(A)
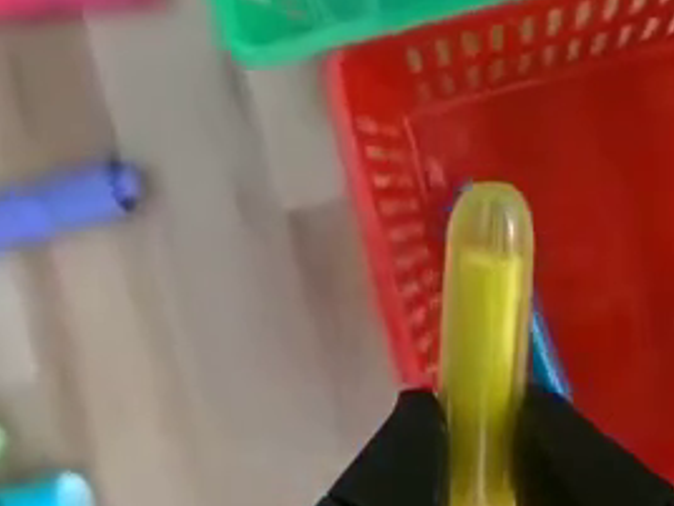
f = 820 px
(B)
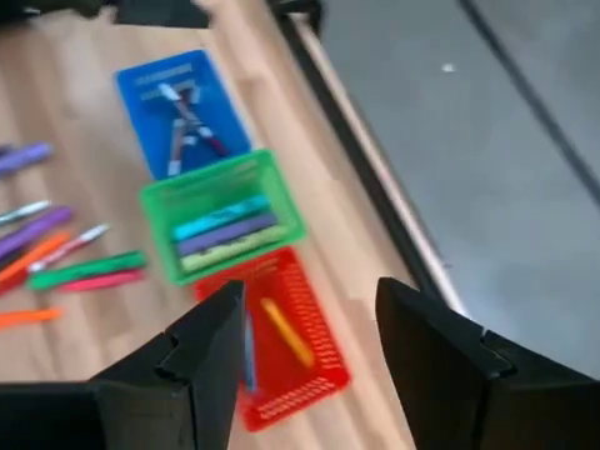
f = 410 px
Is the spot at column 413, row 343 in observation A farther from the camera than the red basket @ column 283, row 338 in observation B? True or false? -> false
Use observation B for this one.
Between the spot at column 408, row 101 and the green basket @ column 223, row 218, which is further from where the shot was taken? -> spot at column 408, row 101
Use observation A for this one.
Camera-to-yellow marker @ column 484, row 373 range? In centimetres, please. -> 9.7
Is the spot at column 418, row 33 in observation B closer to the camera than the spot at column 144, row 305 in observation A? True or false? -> false
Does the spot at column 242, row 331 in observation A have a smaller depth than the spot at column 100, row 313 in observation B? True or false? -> true
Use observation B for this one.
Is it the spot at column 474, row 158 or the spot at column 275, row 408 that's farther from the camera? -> spot at column 474, row 158
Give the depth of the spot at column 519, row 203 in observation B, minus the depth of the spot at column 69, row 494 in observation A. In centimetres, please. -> 131.7
